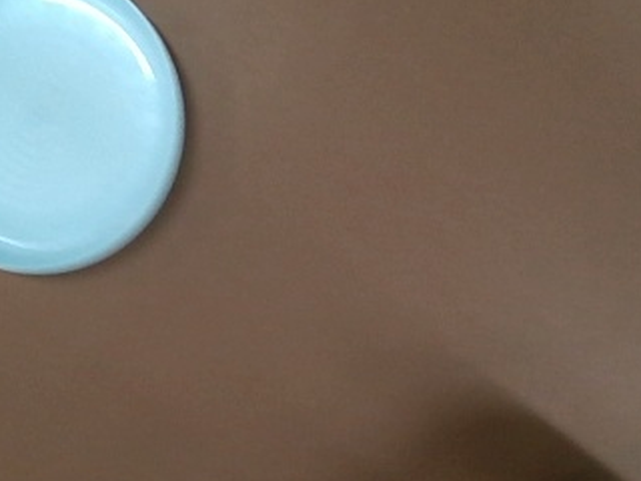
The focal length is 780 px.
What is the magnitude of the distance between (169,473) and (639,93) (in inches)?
14.85

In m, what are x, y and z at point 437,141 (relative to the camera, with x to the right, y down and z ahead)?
(0.071, -0.060, 0.480)

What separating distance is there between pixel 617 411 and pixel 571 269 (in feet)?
0.316

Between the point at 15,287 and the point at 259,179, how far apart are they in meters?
0.172

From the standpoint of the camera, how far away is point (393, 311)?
0.488 metres

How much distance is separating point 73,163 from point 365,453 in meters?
0.260

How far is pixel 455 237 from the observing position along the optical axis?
0.484 meters

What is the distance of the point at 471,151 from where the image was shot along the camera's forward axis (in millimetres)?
480

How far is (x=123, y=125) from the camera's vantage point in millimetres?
473

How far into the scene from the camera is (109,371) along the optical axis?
0.492 meters

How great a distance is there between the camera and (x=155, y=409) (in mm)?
493

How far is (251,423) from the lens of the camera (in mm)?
494

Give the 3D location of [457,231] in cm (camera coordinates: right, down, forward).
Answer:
(8.4, -0.5, 48.4)

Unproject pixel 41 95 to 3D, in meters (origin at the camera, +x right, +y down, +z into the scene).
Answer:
(-0.171, -0.088, 0.472)

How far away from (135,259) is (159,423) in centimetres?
10.8

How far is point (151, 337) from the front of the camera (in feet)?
1.607

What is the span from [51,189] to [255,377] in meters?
0.174

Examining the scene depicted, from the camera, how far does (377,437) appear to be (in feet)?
1.621
